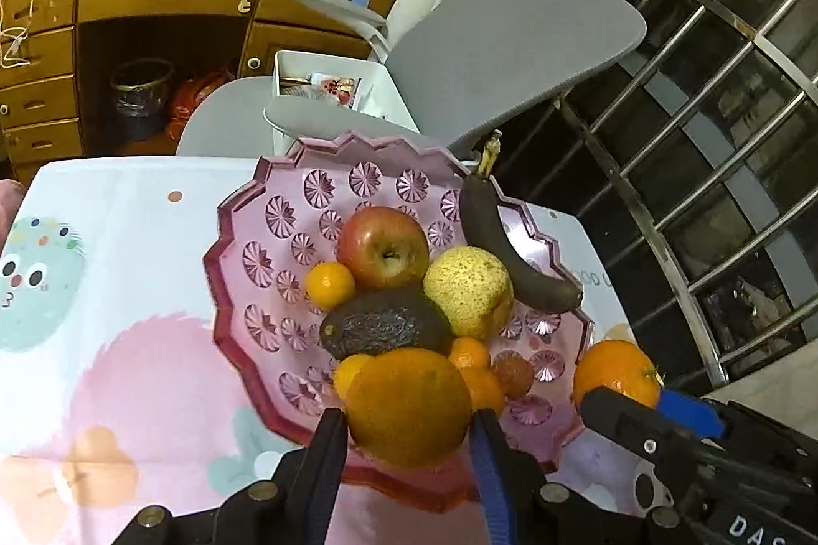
Can you tell how far the yellow pear seen at column 471, row 290 is from the camera?
24.9cm
Which of the white box seen at column 331, row 83 and the grey office chair seen at column 505, row 44 is the camera farther from?
the white box
For my lab report, what is the width of the yellow pear seen at column 471, row 290?
5.3cm
Find the distance between the red apple seen at column 383, row 247 and the white box seen at column 331, row 83.
64.3cm
Find the true width of the large orange seen at column 409, row 406.
3.7cm
Give me the direct distance from the grey office chair seen at column 505, row 44 to the yellow pear seen at column 471, row 290.
48.4cm
